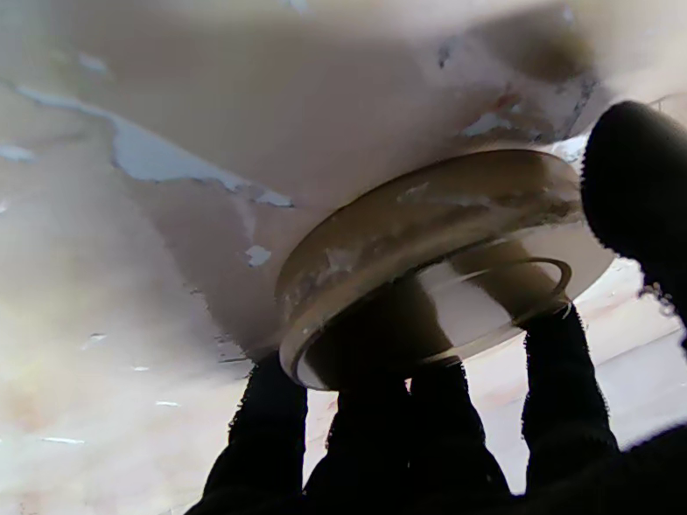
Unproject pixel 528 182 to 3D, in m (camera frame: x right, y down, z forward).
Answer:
(0.039, -0.016, 0.094)

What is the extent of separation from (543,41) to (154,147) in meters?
0.064

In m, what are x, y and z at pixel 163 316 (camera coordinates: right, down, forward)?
(-0.040, 0.013, 0.117)

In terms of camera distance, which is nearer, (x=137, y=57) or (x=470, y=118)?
(x=137, y=57)

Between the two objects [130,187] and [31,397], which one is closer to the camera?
[130,187]

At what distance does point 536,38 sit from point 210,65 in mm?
52

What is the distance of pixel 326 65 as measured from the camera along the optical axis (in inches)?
2.75

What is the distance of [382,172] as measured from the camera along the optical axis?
0.321 feet

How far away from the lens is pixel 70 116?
0.223 ft

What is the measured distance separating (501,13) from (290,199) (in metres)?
0.050

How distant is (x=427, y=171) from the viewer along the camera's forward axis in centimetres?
9.8

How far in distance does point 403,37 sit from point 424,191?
3.5 cm

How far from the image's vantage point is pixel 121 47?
2.42 inches

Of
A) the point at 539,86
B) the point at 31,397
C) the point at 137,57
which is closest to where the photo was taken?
the point at 137,57

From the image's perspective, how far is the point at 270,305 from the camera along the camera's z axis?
127 millimetres

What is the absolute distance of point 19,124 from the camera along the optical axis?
0.067m

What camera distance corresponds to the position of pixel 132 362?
0.129 meters

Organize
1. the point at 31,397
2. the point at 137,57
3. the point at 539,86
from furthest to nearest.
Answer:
the point at 31,397, the point at 539,86, the point at 137,57

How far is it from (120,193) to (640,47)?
0.316 ft

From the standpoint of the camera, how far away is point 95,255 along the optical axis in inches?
3.66

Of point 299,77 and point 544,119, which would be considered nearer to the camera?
point 299,77

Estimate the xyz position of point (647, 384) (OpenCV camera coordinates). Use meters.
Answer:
(0.315, 0.133, 0.458)

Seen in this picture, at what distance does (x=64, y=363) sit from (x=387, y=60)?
10.0 centimetres
